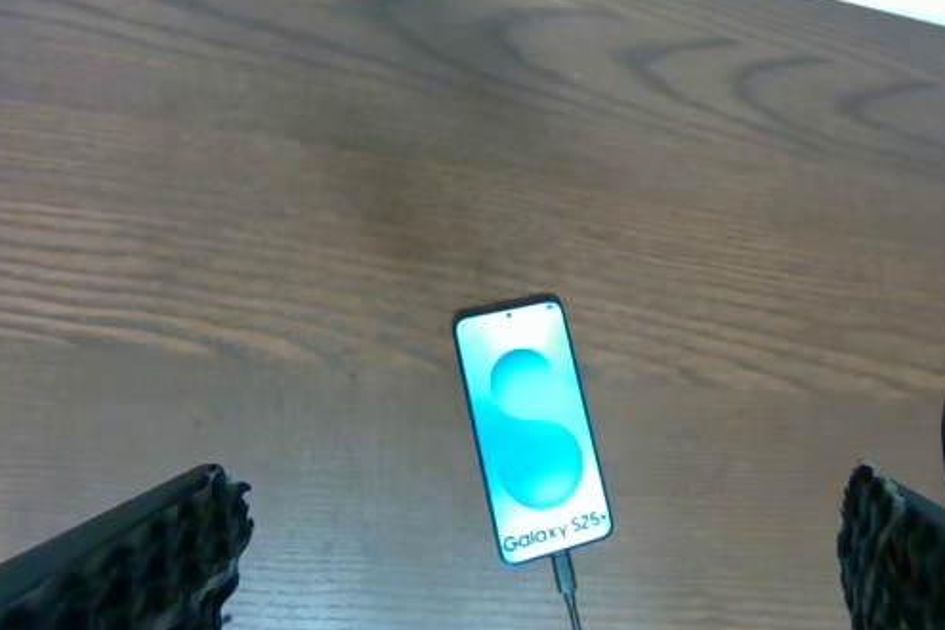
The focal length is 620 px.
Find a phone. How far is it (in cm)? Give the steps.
Pixel: (550, 510)
Opposite edges: (504, 303), (559, 550)
Size in pixels = √((559 - 504)² + (550 - 303)²) = 253 px
Physical size ≈ 16.0 cm
Distance from the camera = focal length · physical size / size in pixels = 620 · 16.0 / 253 = 39.2 cm
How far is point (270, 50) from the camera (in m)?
0.413
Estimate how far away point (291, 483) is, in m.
0.363
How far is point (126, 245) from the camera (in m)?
0.367
